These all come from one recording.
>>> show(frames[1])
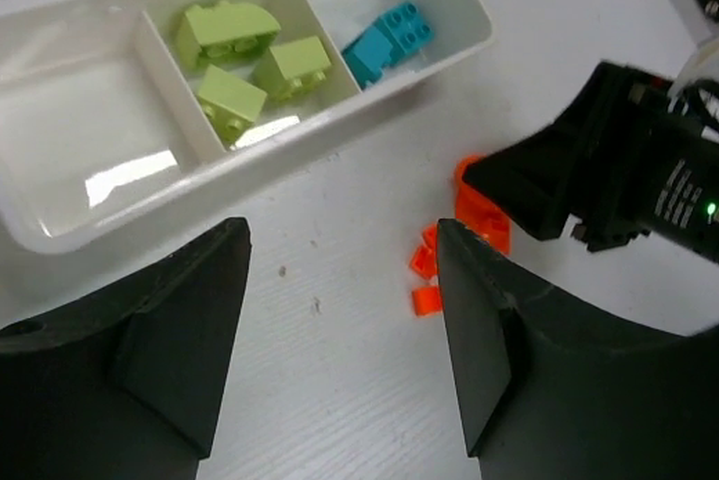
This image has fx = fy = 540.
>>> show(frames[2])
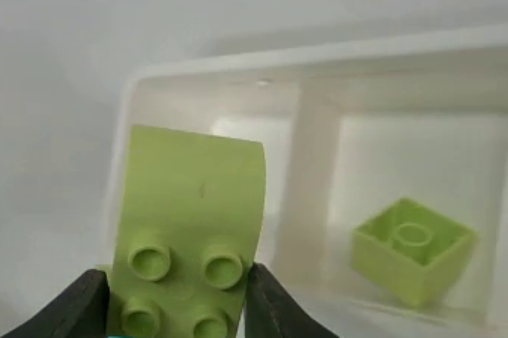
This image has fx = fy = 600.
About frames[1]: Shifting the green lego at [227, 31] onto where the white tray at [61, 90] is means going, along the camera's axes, 3.1 in to the left, 1.3 in down and 0.6 in back.
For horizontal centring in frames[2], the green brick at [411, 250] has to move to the left.
